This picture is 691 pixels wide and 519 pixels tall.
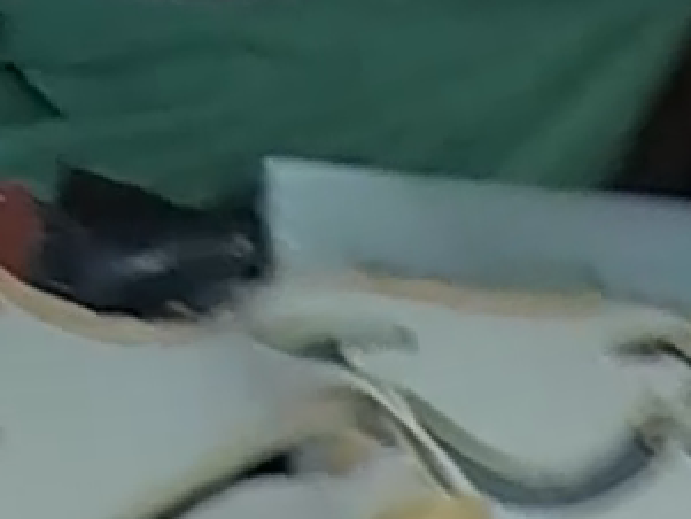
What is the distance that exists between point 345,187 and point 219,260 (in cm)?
9.2

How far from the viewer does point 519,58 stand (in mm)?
922

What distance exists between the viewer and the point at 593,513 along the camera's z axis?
2.239 feet

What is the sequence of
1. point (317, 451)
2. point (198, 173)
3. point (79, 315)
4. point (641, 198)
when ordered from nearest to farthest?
point (317, 451) < point (79, 315) < point (641, 198) < point (198, 173)

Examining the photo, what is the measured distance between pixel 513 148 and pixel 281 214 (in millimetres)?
163

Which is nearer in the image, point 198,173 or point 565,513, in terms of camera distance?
point 565,513

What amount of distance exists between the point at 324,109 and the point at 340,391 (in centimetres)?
32.5

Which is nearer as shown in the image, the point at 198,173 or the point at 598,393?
the point at 598,393

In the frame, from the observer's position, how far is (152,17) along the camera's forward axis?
1.001 metres

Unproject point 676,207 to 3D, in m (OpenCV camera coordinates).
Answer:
(0.193, -0.031, 0.901)

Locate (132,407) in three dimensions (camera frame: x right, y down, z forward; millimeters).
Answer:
(-103, 72, 723)

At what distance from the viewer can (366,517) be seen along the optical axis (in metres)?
0.605

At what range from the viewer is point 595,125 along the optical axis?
0.911 meters

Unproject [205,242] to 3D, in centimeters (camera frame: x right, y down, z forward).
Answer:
(-7.8, -1.0, 83.6)

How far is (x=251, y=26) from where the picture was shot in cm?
96.7

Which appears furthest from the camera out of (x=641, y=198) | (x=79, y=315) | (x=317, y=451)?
(x=641, y=198)

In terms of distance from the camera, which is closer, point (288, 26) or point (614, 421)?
point (614, 421)

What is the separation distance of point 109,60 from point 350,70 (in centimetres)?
17.4

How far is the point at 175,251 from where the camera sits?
82.7cm

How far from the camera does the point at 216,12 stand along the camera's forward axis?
98.3 centimetres

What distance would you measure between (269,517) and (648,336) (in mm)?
234

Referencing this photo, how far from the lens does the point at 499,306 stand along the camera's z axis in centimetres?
77.7

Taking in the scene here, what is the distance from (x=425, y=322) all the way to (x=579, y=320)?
0.261 ft
